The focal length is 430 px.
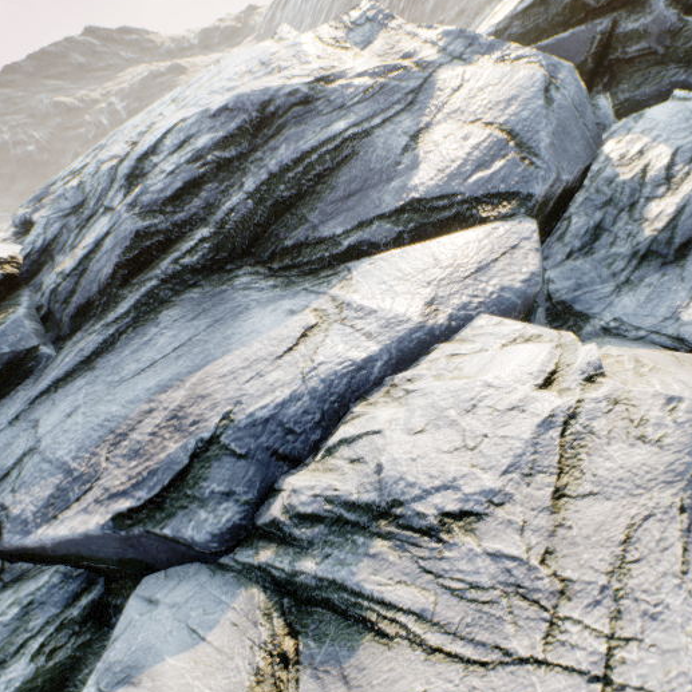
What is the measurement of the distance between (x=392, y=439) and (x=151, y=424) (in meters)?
3.83

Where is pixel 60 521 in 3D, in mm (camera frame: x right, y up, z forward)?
(-3790, -2357, 5694)

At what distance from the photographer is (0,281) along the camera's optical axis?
1135cm

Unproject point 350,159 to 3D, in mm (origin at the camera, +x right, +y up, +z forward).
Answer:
(108, 4023, 9693)

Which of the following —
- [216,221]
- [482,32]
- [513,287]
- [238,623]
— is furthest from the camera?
[482,32]

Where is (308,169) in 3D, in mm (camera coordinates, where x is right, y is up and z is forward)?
(-797, 3807, 9688)

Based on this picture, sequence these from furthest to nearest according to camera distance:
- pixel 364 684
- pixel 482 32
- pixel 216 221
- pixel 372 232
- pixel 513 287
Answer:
pixel 482 32
pixel 216 221
pixel 372 232
pixel 513 287
pixel 364 684

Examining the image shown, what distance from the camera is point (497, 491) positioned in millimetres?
3362

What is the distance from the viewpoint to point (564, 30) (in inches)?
541

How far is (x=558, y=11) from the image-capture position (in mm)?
13695

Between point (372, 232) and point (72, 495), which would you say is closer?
point (72, 495)

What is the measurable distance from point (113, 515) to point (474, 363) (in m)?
4.73

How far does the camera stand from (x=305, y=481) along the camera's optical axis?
4782 millimetres

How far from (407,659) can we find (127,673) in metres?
3.32

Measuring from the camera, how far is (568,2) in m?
13.4

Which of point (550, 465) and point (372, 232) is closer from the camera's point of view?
point (550, 465)

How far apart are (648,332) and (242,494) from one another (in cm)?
655

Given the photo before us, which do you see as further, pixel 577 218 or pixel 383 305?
pixel 577 218

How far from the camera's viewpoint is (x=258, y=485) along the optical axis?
17.5 feet

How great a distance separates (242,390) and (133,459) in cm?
173

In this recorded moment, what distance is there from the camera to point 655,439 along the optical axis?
9.90 ft

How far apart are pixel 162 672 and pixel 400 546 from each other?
9.55 feet

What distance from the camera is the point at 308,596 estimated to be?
4.07m
